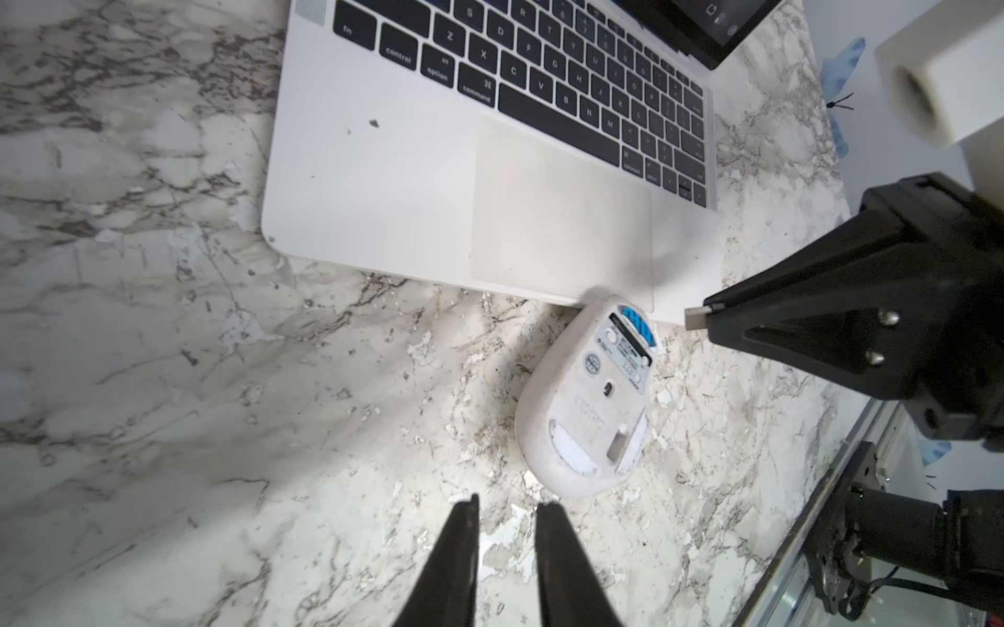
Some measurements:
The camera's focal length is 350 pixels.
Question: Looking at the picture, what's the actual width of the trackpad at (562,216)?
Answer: ~3.4 in

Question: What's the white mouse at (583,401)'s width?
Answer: ~2.7 in

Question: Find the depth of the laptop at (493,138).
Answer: ~7.5 in

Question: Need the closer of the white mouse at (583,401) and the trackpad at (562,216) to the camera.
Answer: The white mouse

